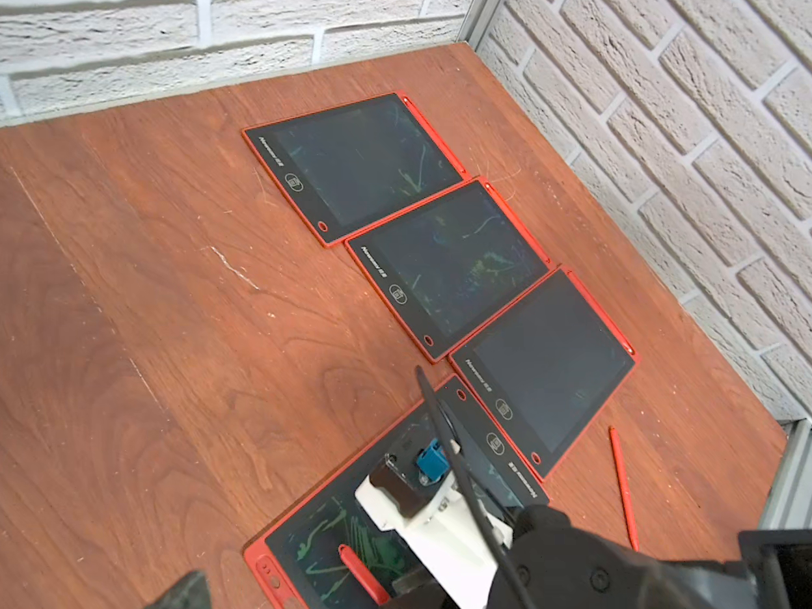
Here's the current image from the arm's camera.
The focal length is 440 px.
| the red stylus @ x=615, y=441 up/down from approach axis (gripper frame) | down 8 in |
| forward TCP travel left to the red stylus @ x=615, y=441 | 12 in |
